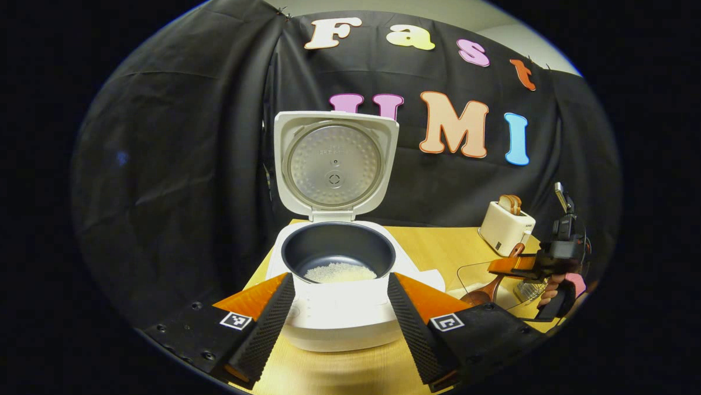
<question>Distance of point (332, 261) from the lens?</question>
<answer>approximately 0.382 metres</answer>
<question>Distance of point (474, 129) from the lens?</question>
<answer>approximately 0.597 metres</answer>
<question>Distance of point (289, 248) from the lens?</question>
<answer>approximately 0.298 metres</answer>
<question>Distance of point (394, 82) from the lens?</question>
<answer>approximately 0.587 metres</answer>
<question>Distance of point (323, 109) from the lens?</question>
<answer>approximately 0.674 metres</answer>
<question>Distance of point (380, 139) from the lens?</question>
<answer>approximately 0.325 metres</answer>
